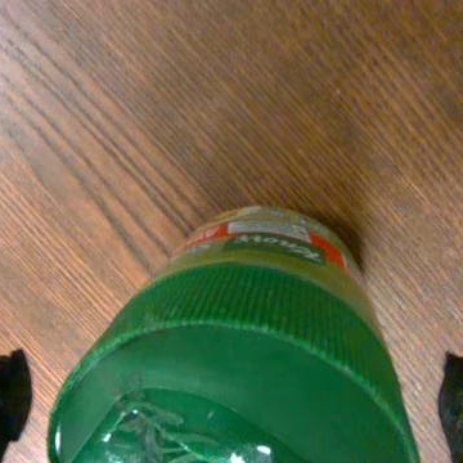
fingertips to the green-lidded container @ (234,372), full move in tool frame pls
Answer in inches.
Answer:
Approximately 0.1 inches right, 0.9 inches up and 0.8 inches back.
